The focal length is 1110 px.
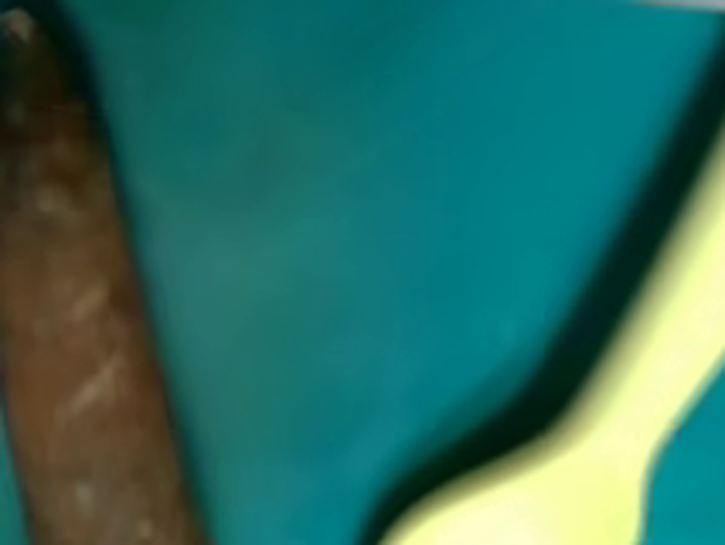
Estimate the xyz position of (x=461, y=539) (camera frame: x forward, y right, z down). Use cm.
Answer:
(14.4, 1.2, 3.4)

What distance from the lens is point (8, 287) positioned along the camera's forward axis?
10.2 centimetres

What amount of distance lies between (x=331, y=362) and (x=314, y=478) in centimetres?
1.9

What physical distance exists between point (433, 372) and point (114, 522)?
44 mm

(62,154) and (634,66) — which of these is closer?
(62,154)

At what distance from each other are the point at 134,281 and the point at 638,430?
0.06 m

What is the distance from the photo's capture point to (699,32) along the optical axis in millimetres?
119

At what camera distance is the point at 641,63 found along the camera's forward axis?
0.391 ft

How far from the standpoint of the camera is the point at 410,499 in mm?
149

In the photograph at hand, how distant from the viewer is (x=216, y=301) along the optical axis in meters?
0.12

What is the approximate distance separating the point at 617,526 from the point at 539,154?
52mm

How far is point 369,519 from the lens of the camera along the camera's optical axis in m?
0.15

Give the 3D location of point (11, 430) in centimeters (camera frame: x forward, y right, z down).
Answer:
(11.0, -3.6, 1.6)

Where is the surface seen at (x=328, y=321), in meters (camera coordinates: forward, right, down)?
(0.128, -0.004, 0.006)

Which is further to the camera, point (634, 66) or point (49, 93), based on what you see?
point (634, 66)

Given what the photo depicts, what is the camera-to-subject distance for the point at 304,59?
0.11 m

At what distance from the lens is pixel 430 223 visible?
124mm

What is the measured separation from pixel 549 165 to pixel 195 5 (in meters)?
0.04

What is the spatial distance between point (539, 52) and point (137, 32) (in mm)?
39

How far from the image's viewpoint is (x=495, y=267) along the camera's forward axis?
0.425 feet
